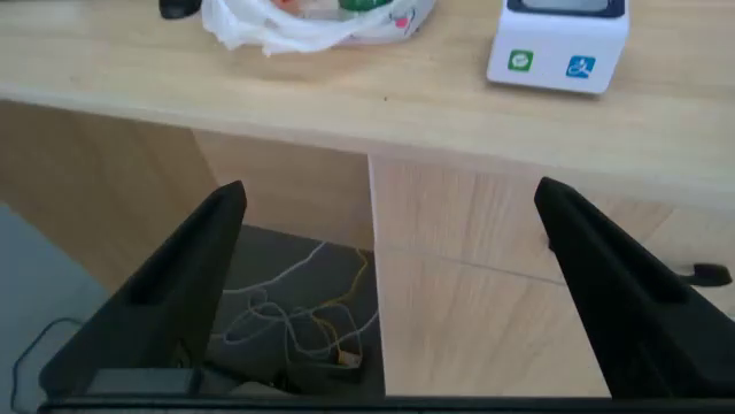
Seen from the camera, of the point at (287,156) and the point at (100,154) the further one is the point at (287,156).
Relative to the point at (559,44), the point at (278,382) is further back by 85.8 centimetres.
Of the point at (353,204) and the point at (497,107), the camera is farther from the point at (353,204).
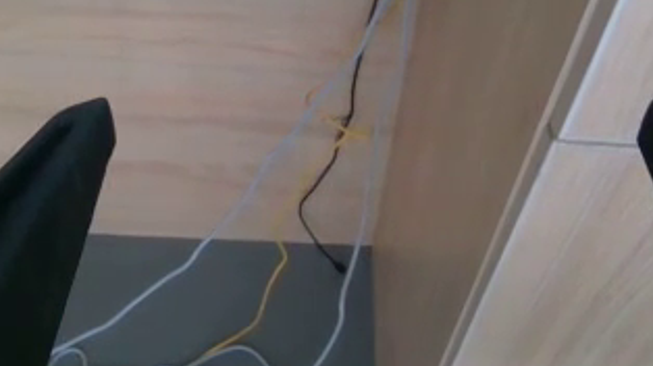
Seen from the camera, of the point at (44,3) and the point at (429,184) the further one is the point at (44,3).
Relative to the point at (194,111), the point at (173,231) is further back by 24.6 centimetres.
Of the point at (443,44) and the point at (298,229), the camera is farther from the point at (298,229).
